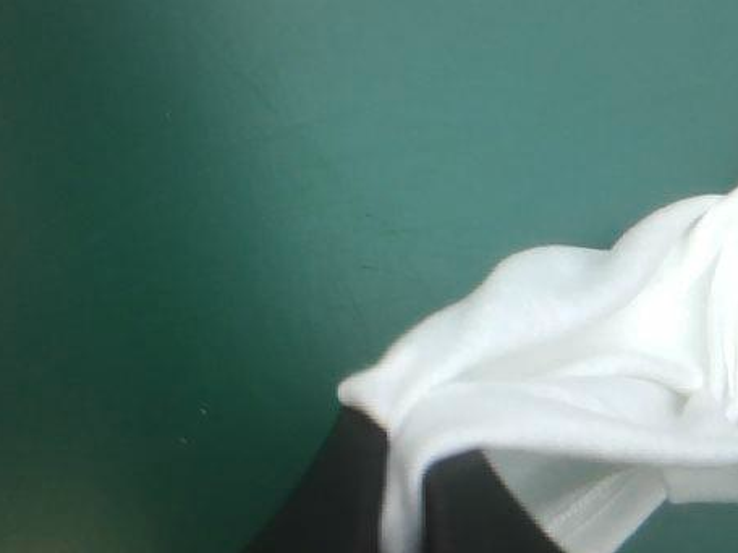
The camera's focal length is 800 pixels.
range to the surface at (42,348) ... 33.9cm
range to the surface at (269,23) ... 36.7cm
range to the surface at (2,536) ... 32.6cm
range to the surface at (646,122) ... 35.7cm
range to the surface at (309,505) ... 8.6cm
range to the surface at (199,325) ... 34.1cm
